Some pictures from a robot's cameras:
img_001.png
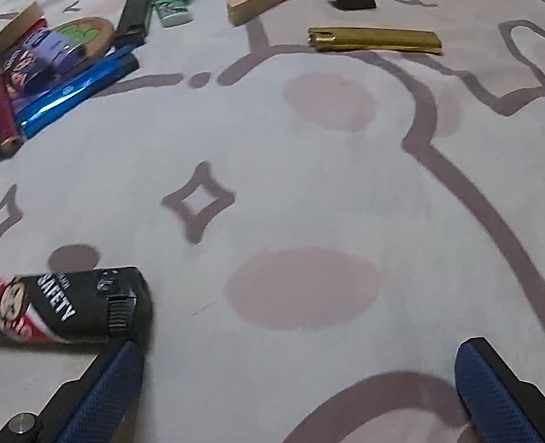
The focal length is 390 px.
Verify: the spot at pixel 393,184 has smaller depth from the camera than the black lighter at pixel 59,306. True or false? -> False
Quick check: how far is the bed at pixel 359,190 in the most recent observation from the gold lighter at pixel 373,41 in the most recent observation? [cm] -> 10.9 cm
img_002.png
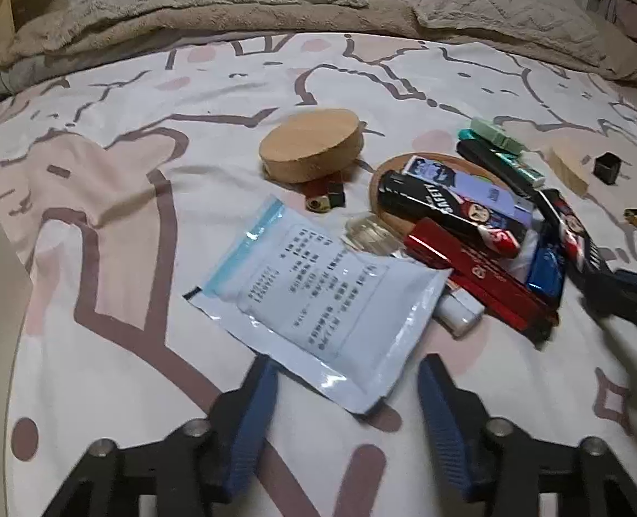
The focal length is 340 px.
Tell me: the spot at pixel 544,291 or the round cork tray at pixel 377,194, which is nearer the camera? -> The spot at pixel 544,291
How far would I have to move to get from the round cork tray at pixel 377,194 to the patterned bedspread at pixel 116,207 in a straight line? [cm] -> 16.0 cm
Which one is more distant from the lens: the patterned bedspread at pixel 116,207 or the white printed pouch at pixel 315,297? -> The patterned bedspread
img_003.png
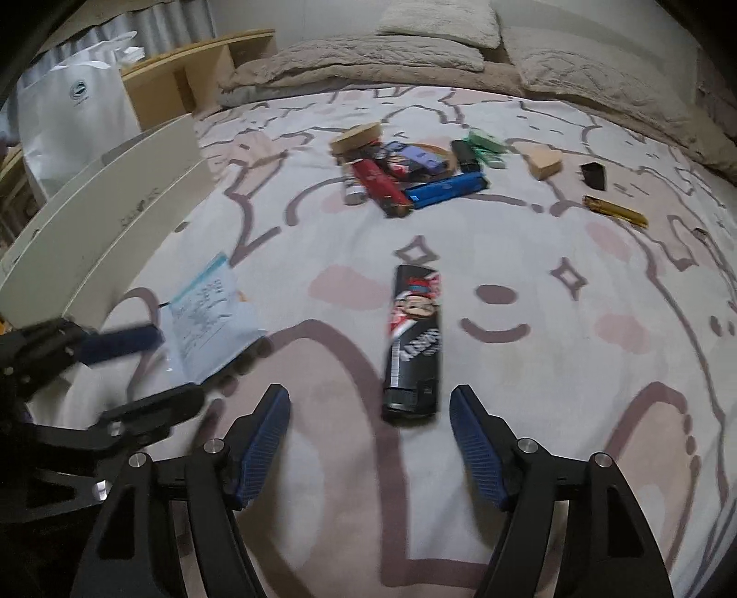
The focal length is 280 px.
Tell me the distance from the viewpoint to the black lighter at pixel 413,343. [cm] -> 12.3 cm
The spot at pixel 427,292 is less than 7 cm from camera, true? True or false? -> False
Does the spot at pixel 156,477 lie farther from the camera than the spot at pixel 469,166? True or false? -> False
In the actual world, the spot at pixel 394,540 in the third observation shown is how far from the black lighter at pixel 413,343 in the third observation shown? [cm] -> 8.4 cm
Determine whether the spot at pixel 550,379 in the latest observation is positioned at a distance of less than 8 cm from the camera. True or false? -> False
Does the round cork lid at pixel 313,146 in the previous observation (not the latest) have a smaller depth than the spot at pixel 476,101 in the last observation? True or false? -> True
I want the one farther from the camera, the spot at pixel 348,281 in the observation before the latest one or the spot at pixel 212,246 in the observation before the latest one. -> The spot at pixel 212,246 in the observation before the latest one
